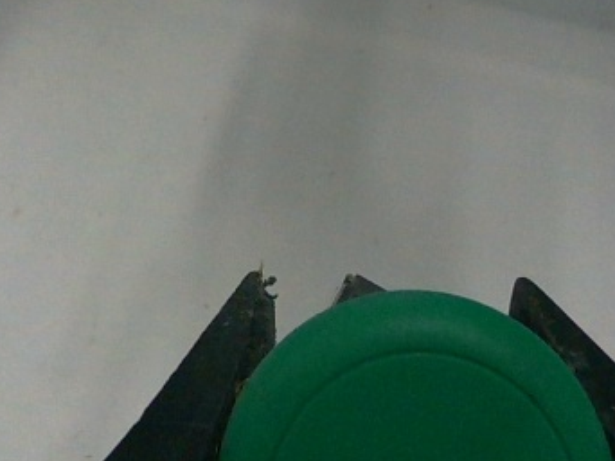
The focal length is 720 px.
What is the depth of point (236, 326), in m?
0.08
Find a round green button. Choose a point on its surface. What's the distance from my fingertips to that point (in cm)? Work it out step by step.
Where the fingertips would meet: pixel (385, 296), depth: about 10.1 cm
Round green button: pixel (409, 420), depth: about 6.7 cm
Ahead = object depth - fingertip depth = 6.7 - 10.1 = -3.4 cm
Right of the fingertips: about -0.1 cm
Down from the fingertips: about 0.4 cm
Distance = sqrt(ahead^2 + right^2 + down^2) = sqrt((-3.4)^2 + (-0.1)^2 + 0.4^2) = 3.4 cm
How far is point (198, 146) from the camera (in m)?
0.32
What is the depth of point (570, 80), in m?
0.36
